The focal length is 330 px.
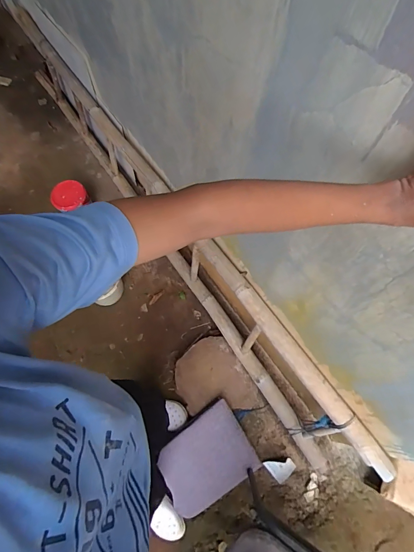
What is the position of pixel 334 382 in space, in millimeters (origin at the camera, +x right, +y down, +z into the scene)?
(394, 327, 1094)

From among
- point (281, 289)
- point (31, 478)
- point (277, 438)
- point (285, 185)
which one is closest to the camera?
point (31, 478)

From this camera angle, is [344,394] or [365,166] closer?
[365,166]

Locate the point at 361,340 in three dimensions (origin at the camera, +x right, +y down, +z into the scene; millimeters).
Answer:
(367, 149, 829)

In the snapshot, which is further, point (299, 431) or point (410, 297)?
point (299, 431)

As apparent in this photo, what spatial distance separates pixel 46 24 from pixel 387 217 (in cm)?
206.2

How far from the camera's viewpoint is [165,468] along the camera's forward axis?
4.377 feet

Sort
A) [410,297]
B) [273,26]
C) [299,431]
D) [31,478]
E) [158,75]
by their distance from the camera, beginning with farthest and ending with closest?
[299,431], [158,75], [410,297], [273,26], [31,478]

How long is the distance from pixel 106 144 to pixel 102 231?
1.84 meters

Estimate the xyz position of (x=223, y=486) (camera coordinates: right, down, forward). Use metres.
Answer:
(0.061, 0.833, 1.409)

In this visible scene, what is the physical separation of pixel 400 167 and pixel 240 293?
31.63 inches

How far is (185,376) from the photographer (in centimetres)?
149.5

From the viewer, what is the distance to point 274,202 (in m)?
0.38

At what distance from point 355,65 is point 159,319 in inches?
55.08

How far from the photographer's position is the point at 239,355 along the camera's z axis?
58.65 inches

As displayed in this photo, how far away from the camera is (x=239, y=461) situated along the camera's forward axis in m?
1.43

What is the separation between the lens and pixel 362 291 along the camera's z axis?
2.322ft

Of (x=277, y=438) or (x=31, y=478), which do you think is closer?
(x=31, y=478)

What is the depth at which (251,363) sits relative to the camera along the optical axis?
1.48m

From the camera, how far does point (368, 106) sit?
441mm

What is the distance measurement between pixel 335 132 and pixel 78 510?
58.2cm

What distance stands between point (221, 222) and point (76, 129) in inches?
78.84

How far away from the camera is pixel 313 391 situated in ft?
3.75
